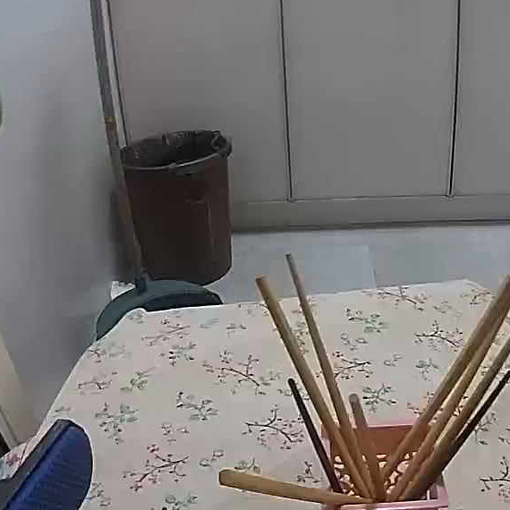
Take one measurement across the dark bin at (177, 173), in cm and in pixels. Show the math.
True size ≈ 21.3 cm
Edges: (131, 207), (229, 207)
Size in the image = 229 - 131 = 98 px
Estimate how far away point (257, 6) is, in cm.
113.3
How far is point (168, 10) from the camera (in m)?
1.127
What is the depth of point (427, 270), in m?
1.250
